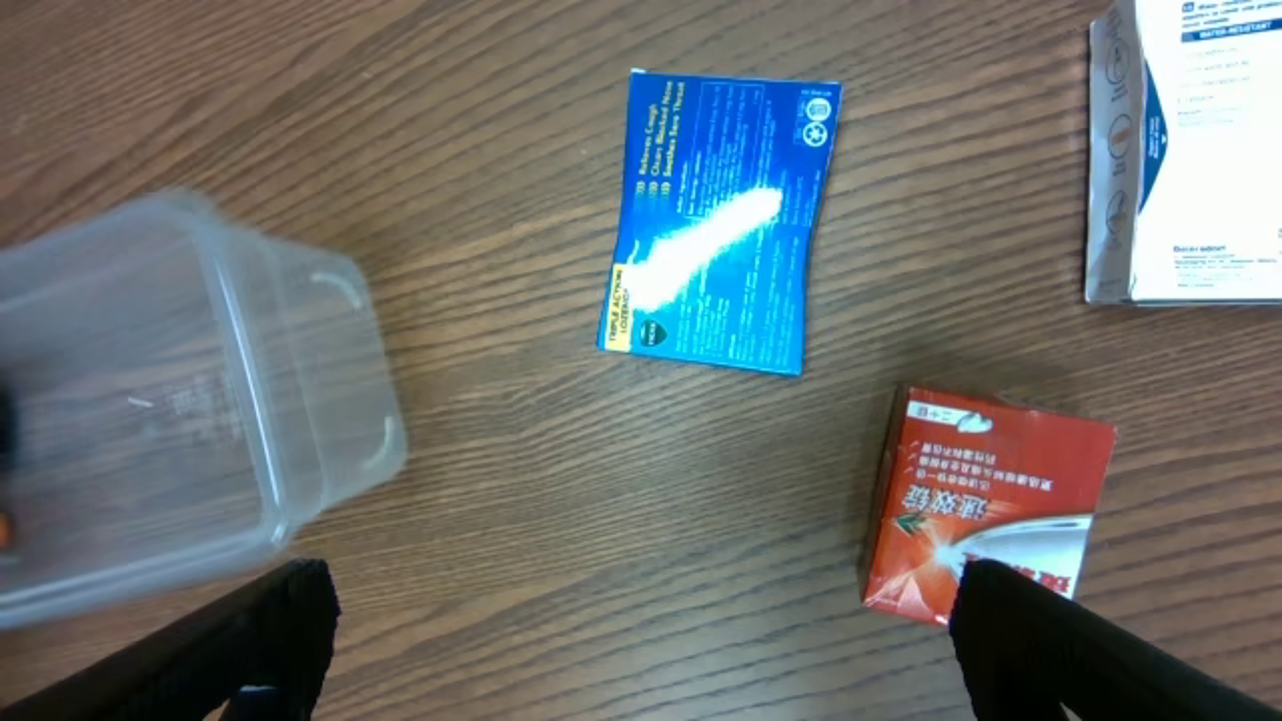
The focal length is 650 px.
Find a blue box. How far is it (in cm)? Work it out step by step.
Pixel: (728, 151)
Edges: (701, 361), (737, 79)
Size in pixels = sqrt((737 - 701)**2 + (361 - 79)**2) = 284 px
Actual size ~ 10.9 cm
Distance = focal length * actual size / size in pixels = 650 * 10.9 / 284 = 24.9 cm
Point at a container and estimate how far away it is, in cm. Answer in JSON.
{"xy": [203, 413], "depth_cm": 34.2}
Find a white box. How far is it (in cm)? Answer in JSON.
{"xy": [1186, 57], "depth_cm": 21.2}
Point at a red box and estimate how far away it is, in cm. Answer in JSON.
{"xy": [990, 481], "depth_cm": 23.3}
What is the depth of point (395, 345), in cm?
31.5
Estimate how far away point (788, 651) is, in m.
0.282
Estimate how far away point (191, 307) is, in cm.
34.0
